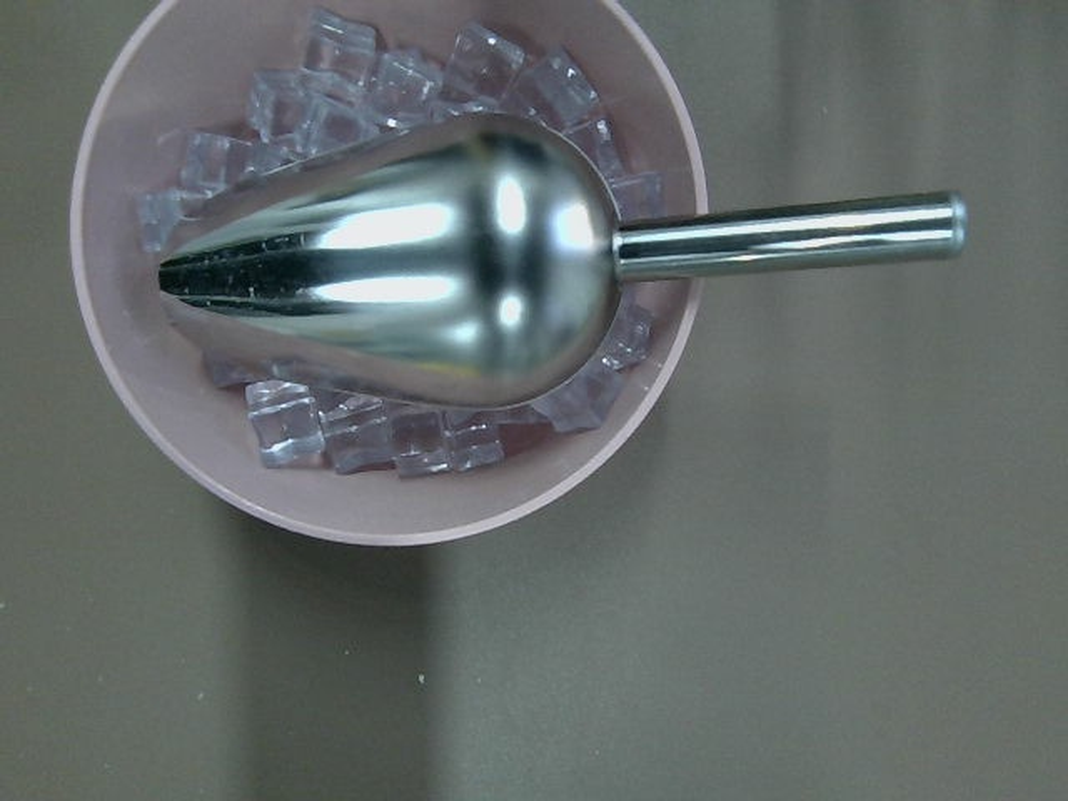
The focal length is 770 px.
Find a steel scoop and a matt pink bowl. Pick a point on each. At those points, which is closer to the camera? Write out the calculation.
Steel scoop: at (443, 266), depth ≈ 23.0 cm
Matt pink bowl: at (184, 70), depth ≈ 25.9 cm
Depths: 23.0 < 25.9
Answer: steel scoop
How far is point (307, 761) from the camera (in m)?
0.346
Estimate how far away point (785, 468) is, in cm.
34.1
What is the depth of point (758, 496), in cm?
34.2
